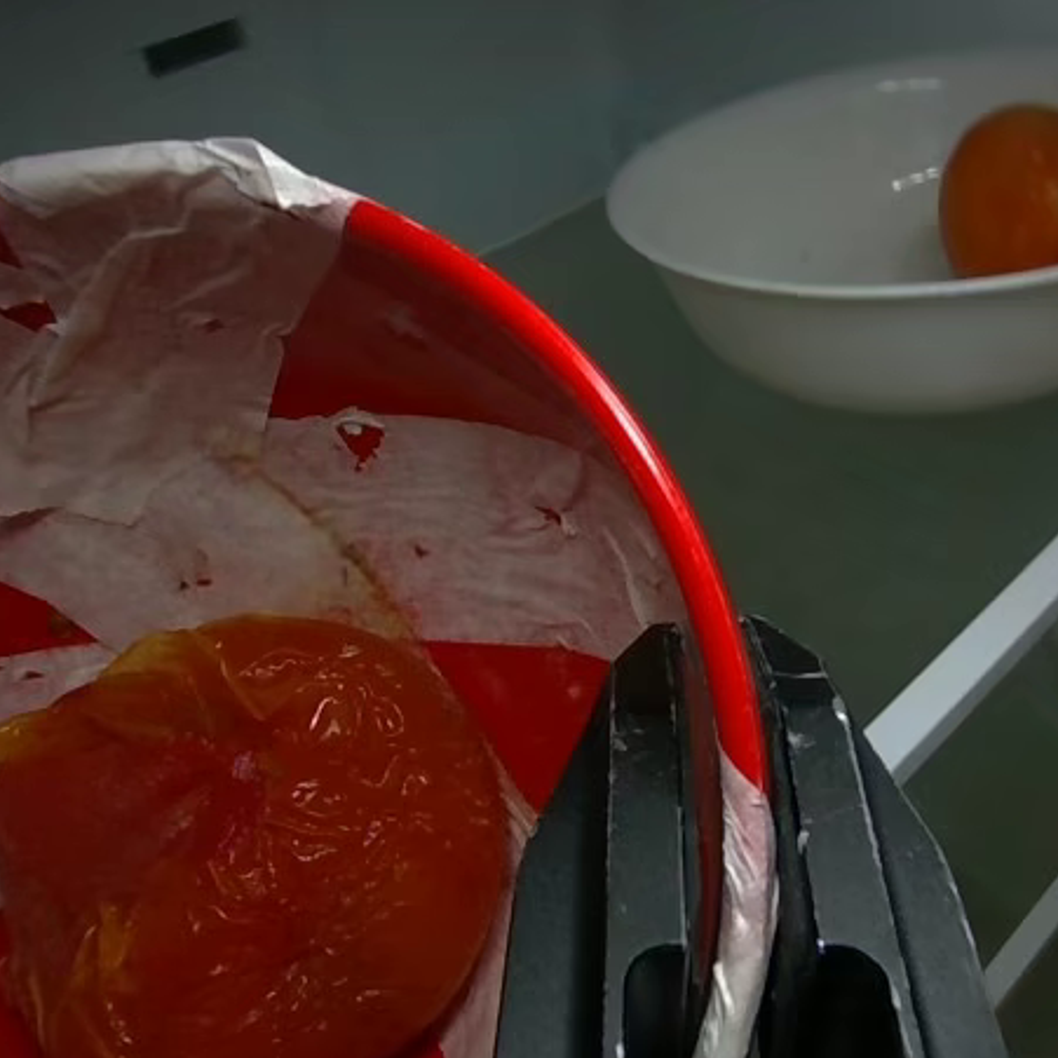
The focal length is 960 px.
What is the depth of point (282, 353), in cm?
11.3
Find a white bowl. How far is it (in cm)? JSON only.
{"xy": [871, 341], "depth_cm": 21.7}
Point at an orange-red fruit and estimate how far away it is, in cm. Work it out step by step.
Location: (238, 857)
Opposite edges: (3, 901), (506, 826)
Apparent span = sqrt((506 - 3)^2 + (901 - 826)^2) = 509 px
True span: about 6.6 cm
Distance = focal length * true span / apparent span = 960 * 6.6 / 509 = 12.4 cm
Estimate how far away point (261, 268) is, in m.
0.097
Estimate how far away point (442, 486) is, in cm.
12.6
